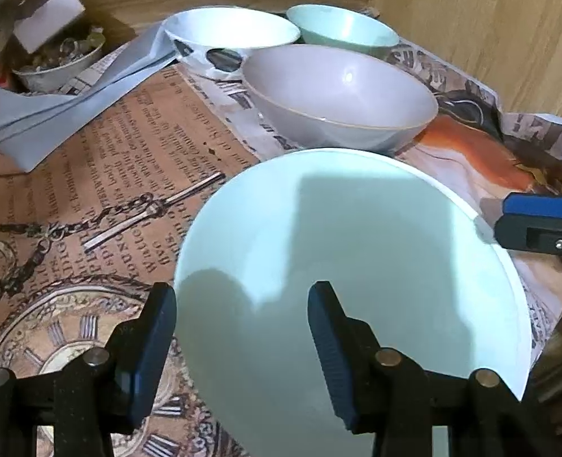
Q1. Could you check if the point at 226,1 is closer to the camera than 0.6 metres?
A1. yes

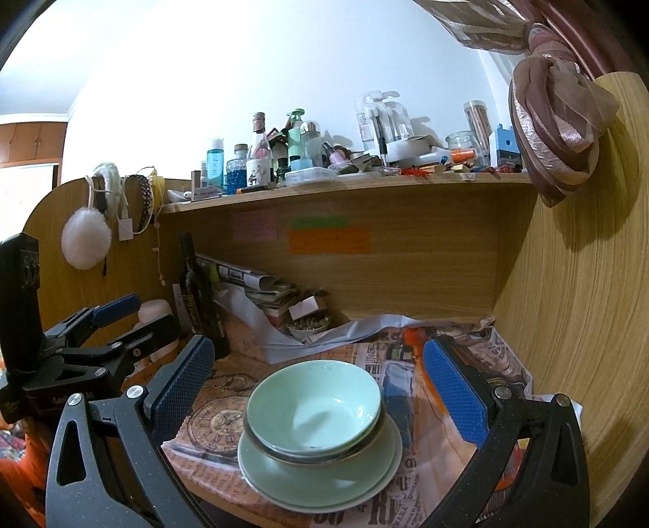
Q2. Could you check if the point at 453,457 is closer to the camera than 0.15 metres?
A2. no

